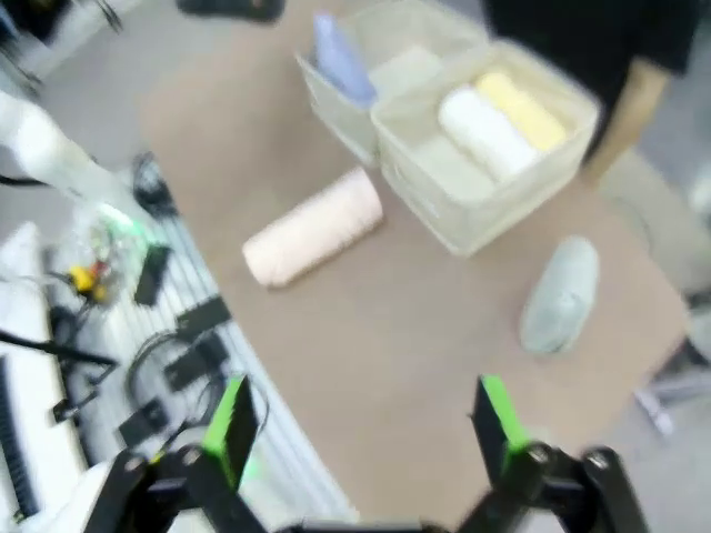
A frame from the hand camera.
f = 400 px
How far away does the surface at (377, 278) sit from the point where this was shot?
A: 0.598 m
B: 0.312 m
A
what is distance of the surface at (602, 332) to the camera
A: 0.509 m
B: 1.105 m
A
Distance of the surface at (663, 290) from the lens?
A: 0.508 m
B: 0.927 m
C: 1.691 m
A
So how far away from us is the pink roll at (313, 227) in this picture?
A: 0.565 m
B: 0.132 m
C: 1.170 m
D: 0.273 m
A
